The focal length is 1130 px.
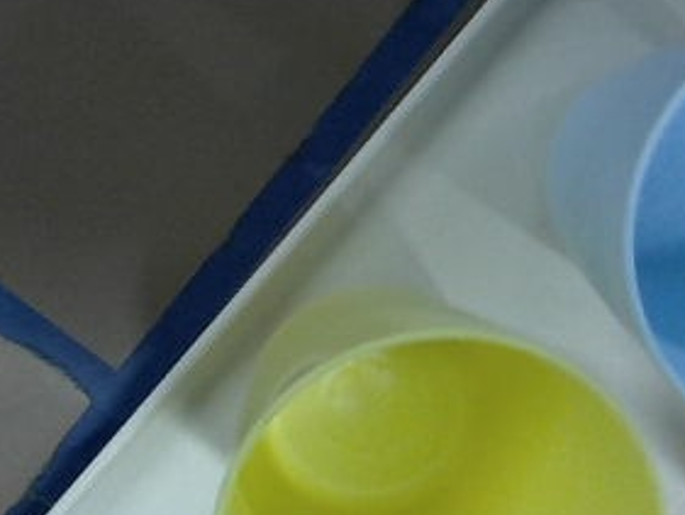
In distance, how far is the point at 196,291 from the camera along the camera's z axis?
26.2cm

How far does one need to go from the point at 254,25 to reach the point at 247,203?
0.041 meters

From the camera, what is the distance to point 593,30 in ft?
0.843

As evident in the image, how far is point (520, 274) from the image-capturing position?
265 mm

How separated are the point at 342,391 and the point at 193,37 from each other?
8.7 cm

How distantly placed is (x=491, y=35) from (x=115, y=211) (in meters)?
0.094

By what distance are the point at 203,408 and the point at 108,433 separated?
0.024 metres

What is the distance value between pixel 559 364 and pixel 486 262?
80mm

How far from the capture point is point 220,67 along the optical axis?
0.255m

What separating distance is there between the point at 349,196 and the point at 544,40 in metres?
0.056

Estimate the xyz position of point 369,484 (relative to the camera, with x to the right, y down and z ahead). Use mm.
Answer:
(6, 52, 262)

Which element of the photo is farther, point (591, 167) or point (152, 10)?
point (152, 10)

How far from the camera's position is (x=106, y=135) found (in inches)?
10.02

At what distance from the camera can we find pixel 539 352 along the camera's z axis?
0.610 ft

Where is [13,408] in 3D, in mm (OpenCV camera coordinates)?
(-78, 36, 263)

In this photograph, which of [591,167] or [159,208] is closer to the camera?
[591,167]

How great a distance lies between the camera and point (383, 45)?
10.14 inches

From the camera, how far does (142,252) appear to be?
26.0 centimetres

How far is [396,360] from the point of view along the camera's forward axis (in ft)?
0.849

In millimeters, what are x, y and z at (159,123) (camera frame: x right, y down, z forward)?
(-42, -31, 255)
